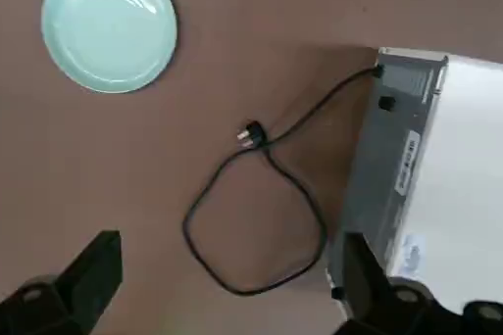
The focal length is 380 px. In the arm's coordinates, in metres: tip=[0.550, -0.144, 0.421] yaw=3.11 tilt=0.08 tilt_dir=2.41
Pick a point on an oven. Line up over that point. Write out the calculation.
Oven: pixel (473, 168)
Spot straight below the gripper: (236, 98)
Gap right in the image ~ 0.243 m
Gap up in the image ~ -0.047 m
Image right, in the arm's axes = (cos(yaw), sin(yaw)) = (cos(3.11), sin(3.11)) = (-1.000, 0.032)
Image up, in the arm's axes = (-sin(yaw), cos(yaw)) = (-0.032, -1.000)
Move = gap right * image right + gap up * image up = 0.243 * (-1.000, 0.032) + (-0.047) * (-0.032, -1.000) = (-0.241, 0.055) m
Target = tip + move = (0.550, -0.144) + (-0.241, 0.055) = (0.309, -0.089) m
Length of the move = sqrt((-0.241)**2 + 0.055**2) = 0.247 m
Lined up to begin with (within 0.02 m)? 0.247 >= 0.02, so no
